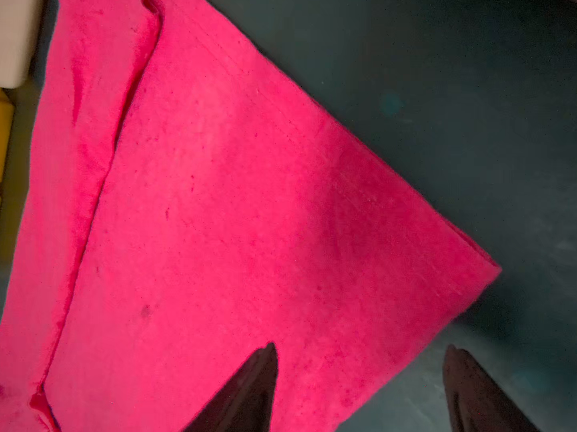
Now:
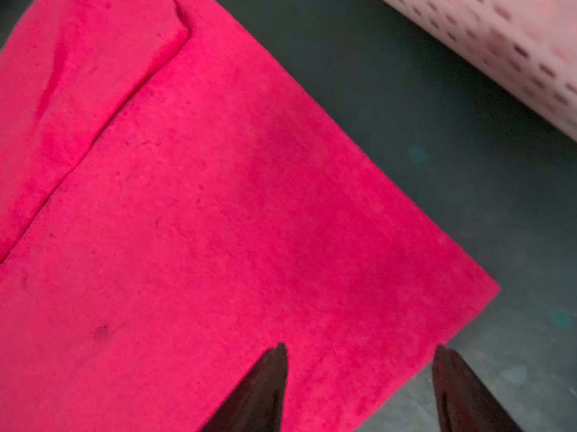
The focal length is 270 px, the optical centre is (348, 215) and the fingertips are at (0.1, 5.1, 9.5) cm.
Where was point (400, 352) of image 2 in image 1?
[381, 344]
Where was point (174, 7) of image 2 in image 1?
out of view
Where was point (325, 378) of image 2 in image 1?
[311, 365]
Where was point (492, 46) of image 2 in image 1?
out of view
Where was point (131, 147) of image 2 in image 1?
[140, 145]
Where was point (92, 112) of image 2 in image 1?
[105, 118]
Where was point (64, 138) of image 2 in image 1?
[93, 146]
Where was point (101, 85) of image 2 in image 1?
[106, 91]
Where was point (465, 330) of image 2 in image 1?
[457, 322]
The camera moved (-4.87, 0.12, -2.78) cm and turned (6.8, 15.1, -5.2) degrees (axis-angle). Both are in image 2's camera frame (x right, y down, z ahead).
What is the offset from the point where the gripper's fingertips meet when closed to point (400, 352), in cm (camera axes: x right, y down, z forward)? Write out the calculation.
Same point in image 1: (381, 344)
Lens distortion: small
Without the rotation = (381, 344) rotated by (-6.8, -15.1, 5.2) degrees = (295, 387)
Shift in x = 295 - 400 = -105 px
Pixels from centre = 295 - 348 = -53 px
Depth = (focal length · move right - pixels from centre · move ahead) / shift = (270 · (-4.87) - (-53) · (-2.78)) / (-105) = (-1314.9 - 147.34) / (-105) = -1462.24 / (-105) = 13.9 cm
Right of the camera ≈ 2.7 cm
Down from the camera ≈ 6.6 cm
From the fingertips = (right, down, depth) - fingertips = (2.7, 6.6, 13.9) - (0.1, 5.1, 9.5) = (2.6, 1.5, 4.4) cm
Between the fingers? no
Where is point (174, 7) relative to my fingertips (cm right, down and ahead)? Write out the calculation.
Same point in image 1: out of view, so can't triangulate
Depth ≈ 18.1 cm
Right of the camera ≈ -11.7 cm
Down from the camera ≈ -13.1 cm
From the fingertips = (right, down, depth) - fingertips = (-11.7, -13.1, 18.1) - (0.1, 5.1, 9.5) = (-11.8, -18.2, 8.6) cm
Between the fingers? no
